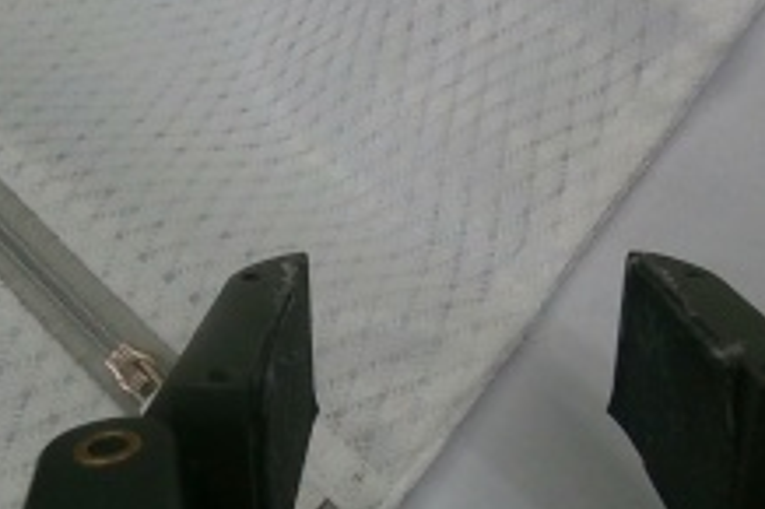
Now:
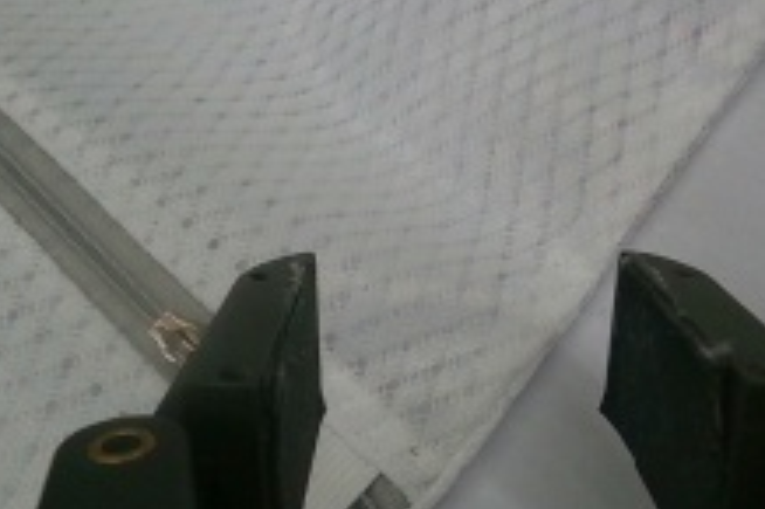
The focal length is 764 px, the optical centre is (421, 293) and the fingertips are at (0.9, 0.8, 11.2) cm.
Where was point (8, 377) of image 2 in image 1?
out of view
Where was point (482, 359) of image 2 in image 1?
[426, 388]
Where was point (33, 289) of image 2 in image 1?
out of view
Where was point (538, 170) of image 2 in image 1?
[484, 202]
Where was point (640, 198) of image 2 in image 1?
[581, 229]
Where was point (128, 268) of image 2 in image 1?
[85, 300]
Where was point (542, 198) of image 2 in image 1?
[487, 229]
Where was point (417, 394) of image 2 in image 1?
[362, 422]
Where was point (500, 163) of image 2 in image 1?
[448, 195]
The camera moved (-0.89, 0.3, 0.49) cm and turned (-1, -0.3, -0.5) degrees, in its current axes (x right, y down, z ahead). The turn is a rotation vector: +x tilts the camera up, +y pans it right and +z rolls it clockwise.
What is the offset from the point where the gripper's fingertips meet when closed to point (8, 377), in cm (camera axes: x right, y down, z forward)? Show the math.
Same point in image 1: out of view, so can't triangulate
Estimated depth ~ 13.2 cm
Right of the camera = (x - centre x) * depth / focal length = (8 - 421) * 13.2 / 764 = -7.1 cm
Down from the camera = (y - centre y) * depth / focal length = (377 - 293) * 13.2 / 764 = 1.5 cm
From the fingertips = (right, down, depth) - fingertips = (-7.1, 1.5, 13.2) - (0.9, 0.8, 11.2) = (-8.0, 0.7, 2.0) cm
Would closing now pinch that exact spot? no
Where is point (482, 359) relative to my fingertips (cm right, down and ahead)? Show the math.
Same point in image 1: (426, 388)
Lens distortion: small
Corrected for the turn = (426, 388) rotated by (1, 0.3, 0.5) degrees = (429, 375)
Disparity in x = 429 - 482 = -53 px
Pixels from centre = 429 - 421 = 8 px
Depth = (focal length * move right - pixels from centre * move ahead) / disparity = (764 * (-0.89) - 8 * 0.49) / (-53) = (-679.96 - 3.92) / (-53) = -683.88 / (-53) = 12.9 cm
Right of the camera = (x - centre x) * depth / focal length = (482 - 421) * 12.9 / 764 = 1.0 cm
Down from the camera = (y - centre y) * depth / focal length = (359 - 293) * 12.9 / 764 = 1.1 cm
From the fingertips = (right, down, depth) - fingertips = (1.0, 1.1, 12.9) - (0.9, 0.8, 11.2) = (0.1, 0.3, 1.7) cm
Would closing now pinch that exact spot? no
